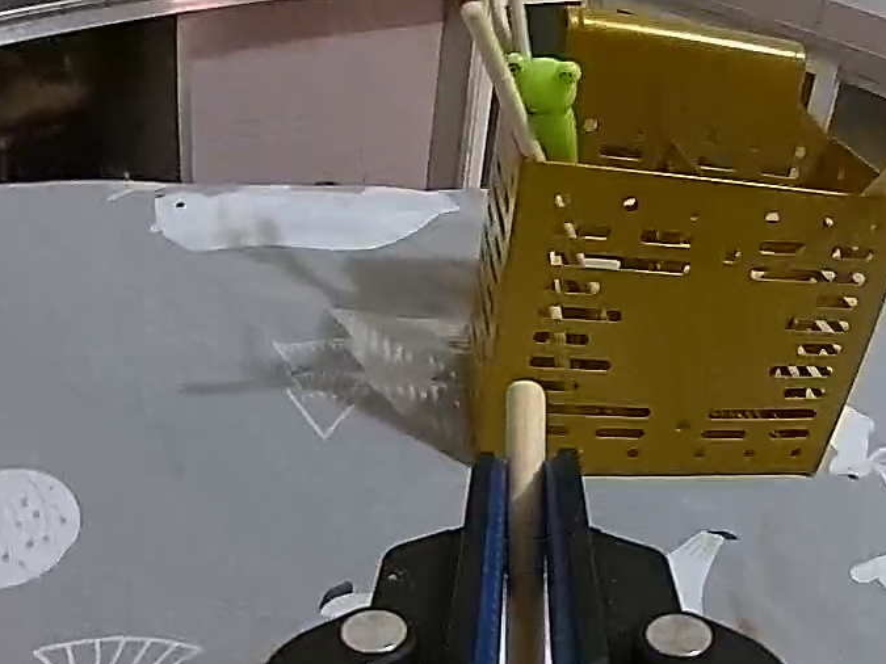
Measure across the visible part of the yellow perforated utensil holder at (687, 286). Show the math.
Actual span ≈ 18.2 cm
Edges: (650, 473), (732, 34)
Span in the image = √((732 - 650)² + (473 - 34)²) = 447 px
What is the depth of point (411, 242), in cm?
44.7
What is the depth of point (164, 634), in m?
0.218
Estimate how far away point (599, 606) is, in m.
0.085
